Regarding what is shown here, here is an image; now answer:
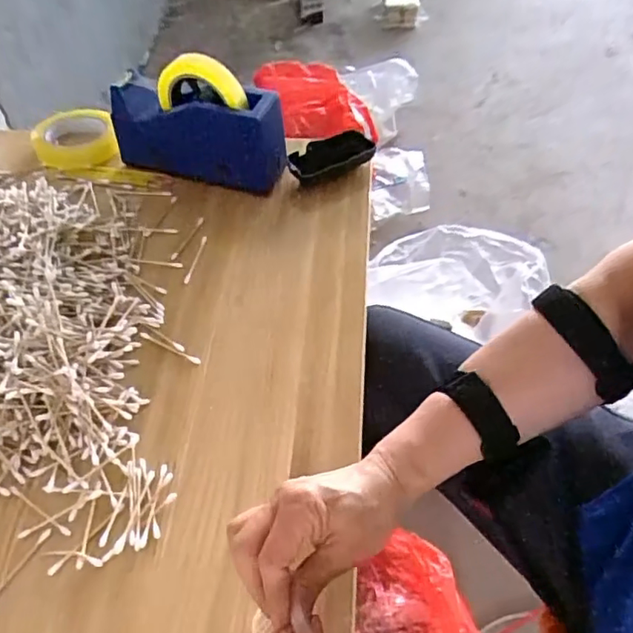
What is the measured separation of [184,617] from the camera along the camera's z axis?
1.333 feet

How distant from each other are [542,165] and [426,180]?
0.996 ft

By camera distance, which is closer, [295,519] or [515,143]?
[295,519]

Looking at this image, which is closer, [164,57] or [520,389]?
[520,389]

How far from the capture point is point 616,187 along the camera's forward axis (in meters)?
1.461

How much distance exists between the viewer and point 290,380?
1.811 ft

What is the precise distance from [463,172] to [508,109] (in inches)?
9.24

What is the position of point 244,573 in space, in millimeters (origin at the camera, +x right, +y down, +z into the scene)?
(-46, 164, 341)

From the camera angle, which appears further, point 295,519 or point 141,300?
point 141,300

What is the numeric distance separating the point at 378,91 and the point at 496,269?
0.760 meters

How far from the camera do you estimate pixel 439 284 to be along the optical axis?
47.17 inches

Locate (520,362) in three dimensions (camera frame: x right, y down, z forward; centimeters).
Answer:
(14.1, 3.3, 38.7)

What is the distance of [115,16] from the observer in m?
1.686

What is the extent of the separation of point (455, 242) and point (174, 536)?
898 mm

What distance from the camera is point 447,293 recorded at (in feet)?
3.963

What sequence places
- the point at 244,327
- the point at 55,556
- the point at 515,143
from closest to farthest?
the point at 55,556 → the point at 244,327 → the point at 515,143

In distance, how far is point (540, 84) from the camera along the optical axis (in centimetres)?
160.3

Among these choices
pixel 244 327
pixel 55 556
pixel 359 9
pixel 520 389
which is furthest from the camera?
pixel 359 9

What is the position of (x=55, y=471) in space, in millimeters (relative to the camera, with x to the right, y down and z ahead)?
(-228, 137, 473)

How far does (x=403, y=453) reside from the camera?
378 mm

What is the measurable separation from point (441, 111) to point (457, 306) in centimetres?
66.9

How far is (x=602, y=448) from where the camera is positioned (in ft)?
1.538

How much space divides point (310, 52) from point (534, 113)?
750 mm
